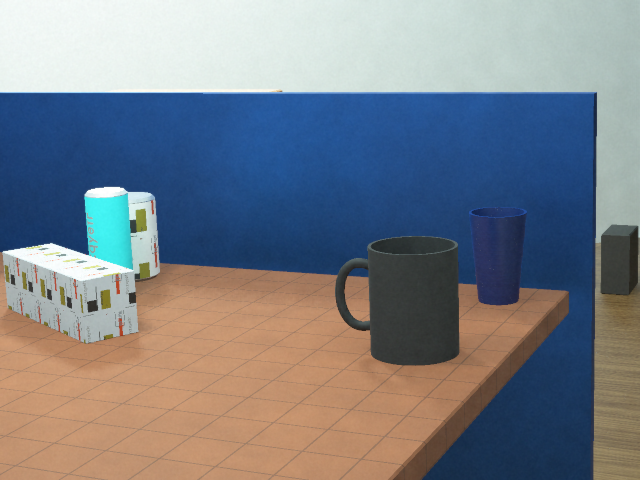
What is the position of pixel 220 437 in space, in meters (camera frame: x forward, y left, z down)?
(1.021, 0.084, 0.167)

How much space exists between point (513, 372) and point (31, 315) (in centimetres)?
57.0

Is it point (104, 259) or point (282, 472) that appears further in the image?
point (104, 259)

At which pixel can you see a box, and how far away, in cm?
[71,292], 131.9 cm

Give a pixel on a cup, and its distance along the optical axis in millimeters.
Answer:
[498,252], 1385 millimeters

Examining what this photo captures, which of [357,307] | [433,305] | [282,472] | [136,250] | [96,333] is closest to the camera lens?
[282,472]

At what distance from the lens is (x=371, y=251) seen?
1199mm

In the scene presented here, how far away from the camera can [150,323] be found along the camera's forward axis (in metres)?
1.383

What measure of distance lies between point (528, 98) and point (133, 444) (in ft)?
2.446

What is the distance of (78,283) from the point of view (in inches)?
51.23

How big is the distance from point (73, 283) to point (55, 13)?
316.0cm

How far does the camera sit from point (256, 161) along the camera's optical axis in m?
1.697

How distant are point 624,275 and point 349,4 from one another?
1.472m

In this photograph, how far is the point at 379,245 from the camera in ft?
4.077

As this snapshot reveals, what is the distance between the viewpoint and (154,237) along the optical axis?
1.593 meters

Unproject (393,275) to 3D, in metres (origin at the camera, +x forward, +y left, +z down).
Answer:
(1.180, -0.072, 0.035)

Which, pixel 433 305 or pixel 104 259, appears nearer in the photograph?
pixel 433 305

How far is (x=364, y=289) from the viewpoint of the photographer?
150.2 cm

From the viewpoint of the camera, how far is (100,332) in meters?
1.319
